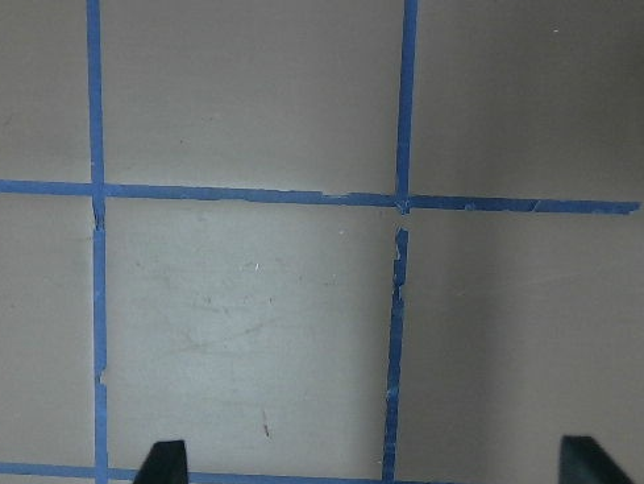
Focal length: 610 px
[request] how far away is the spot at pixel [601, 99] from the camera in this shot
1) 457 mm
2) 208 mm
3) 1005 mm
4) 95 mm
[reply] 1
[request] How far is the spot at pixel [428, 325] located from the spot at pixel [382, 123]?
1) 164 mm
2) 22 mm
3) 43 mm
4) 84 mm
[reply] 1
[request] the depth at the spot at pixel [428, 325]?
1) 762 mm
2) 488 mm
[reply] 2
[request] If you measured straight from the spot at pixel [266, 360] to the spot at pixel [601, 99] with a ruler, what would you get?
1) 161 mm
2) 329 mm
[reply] 2
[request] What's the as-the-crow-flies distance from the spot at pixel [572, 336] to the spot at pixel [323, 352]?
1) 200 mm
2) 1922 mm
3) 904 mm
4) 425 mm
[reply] 1
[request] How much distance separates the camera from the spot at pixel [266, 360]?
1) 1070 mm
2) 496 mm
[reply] 2
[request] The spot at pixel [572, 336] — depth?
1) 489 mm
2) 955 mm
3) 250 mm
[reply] 1
